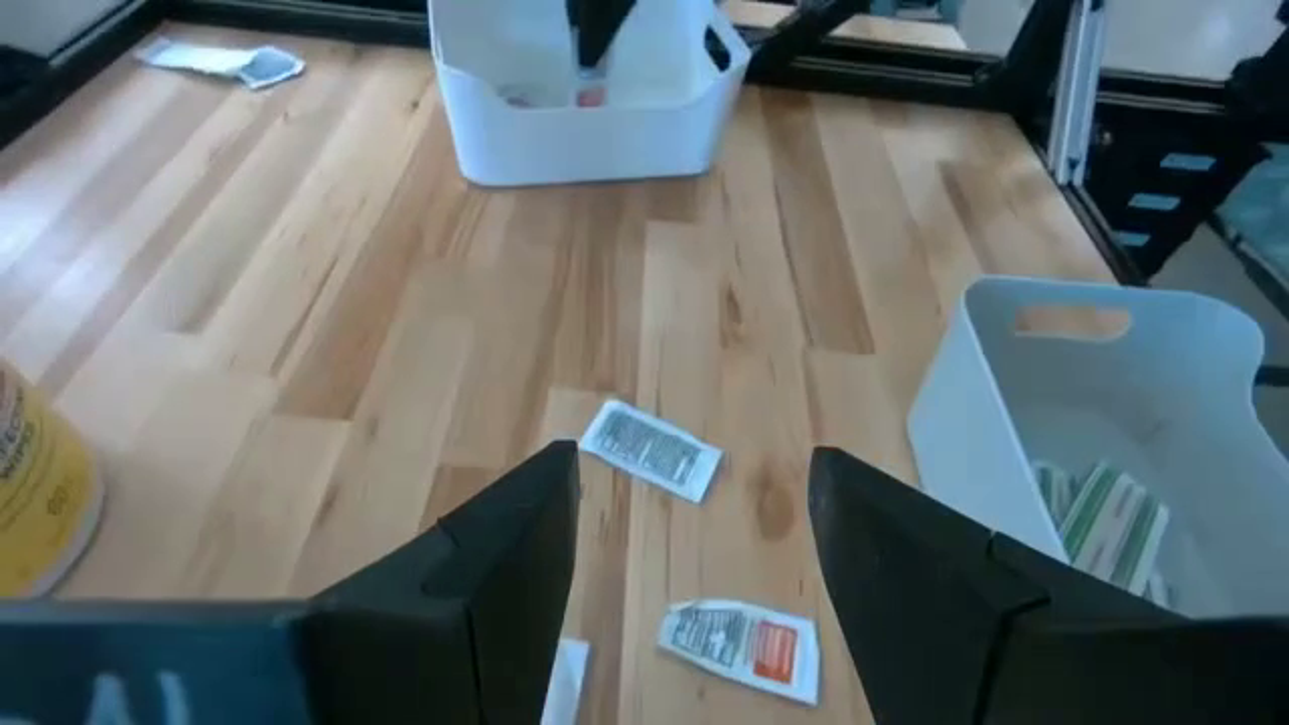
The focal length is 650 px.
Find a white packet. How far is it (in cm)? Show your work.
Location: (750, 643)
Edge pixels: (665, 618), (817, 665)
Apparent size = √((817 - 665)² + (665 - 618)²) = 159 px
True size ≈ 6.2 cm
Distance = focal length · true size / apparent size = 650 · 6.2 / 159 = 25.3 cm
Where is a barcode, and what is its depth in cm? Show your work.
Location: (709, 633)
Edge pixels: (677, 620), (742, 642)
Apparent size = √((742 - 677)² + (642 - 620)²) = 69 px
True size ≈ 2.7 cm
Distance = focal length · true size / apparent size = 650 · 2.7 / 69 = 25.4 cm
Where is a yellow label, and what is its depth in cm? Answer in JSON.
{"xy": [47, 466], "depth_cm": 23.3}
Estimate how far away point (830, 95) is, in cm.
56.6
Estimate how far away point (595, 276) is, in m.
0.39
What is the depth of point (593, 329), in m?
0.36
